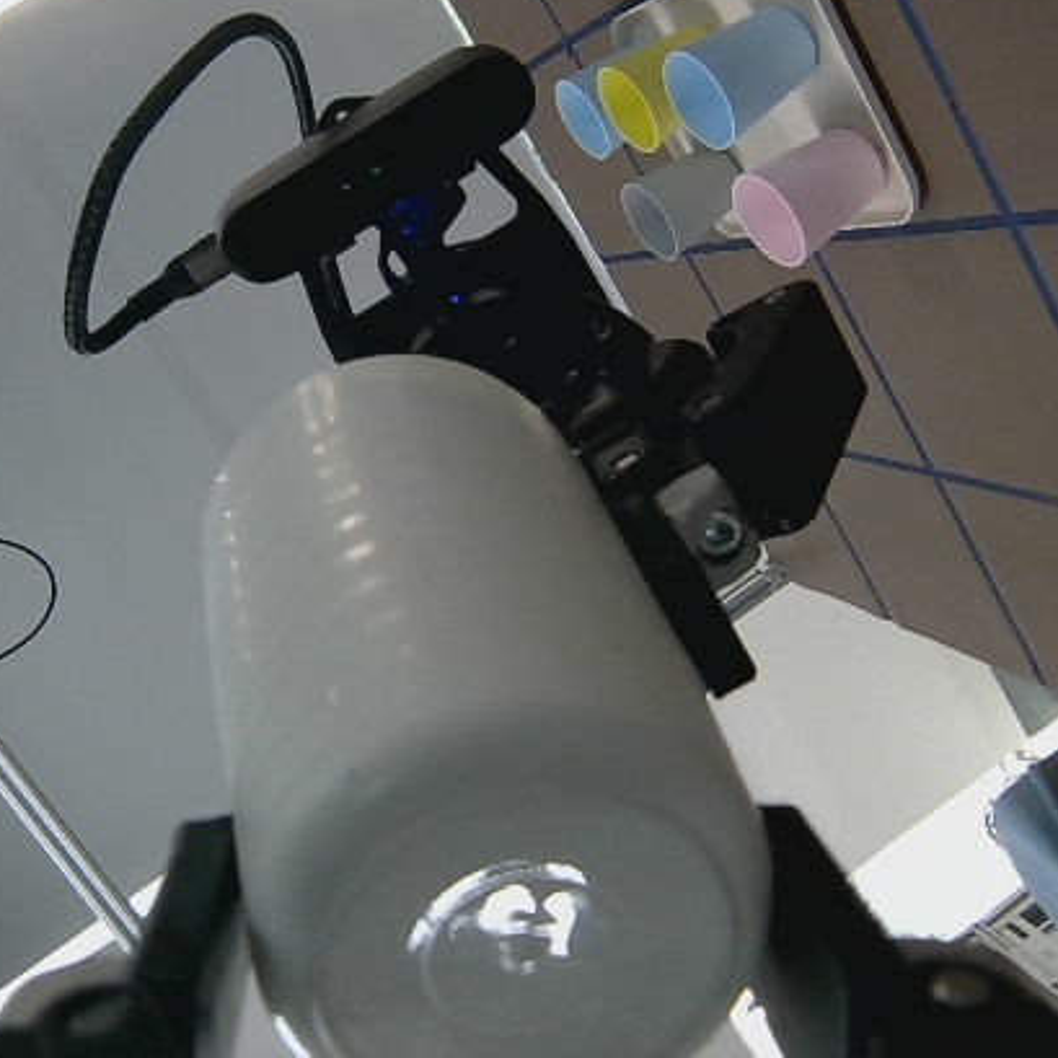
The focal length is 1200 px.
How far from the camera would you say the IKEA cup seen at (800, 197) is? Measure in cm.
approximately 82.2 cm
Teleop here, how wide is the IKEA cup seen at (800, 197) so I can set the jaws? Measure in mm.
approximately 65 mm
